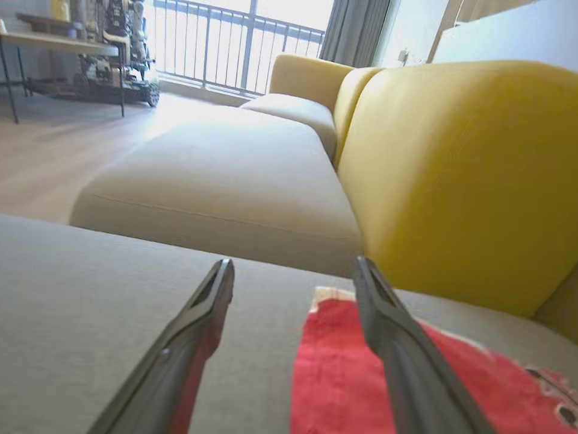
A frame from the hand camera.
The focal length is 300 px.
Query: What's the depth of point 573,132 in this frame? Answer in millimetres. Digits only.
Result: 406
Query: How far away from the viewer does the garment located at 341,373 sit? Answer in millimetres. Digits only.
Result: 178
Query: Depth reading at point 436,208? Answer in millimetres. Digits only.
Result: 487
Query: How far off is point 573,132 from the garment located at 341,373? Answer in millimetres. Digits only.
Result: 477
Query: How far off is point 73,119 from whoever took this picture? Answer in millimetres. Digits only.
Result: 1994
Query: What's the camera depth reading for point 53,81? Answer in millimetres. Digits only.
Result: 2548
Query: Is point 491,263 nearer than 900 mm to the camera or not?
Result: yes
